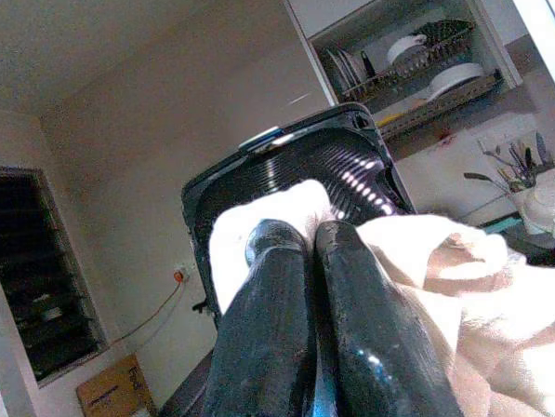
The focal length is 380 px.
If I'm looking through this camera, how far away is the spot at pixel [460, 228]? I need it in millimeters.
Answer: 110
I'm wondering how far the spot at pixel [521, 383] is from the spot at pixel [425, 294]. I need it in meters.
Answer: 0.040
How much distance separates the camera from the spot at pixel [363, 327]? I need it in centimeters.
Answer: 6.1
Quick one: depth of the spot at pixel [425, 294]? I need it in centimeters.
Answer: 9.5
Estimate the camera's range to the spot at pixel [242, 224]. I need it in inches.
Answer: 4.4
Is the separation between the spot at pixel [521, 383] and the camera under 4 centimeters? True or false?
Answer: False
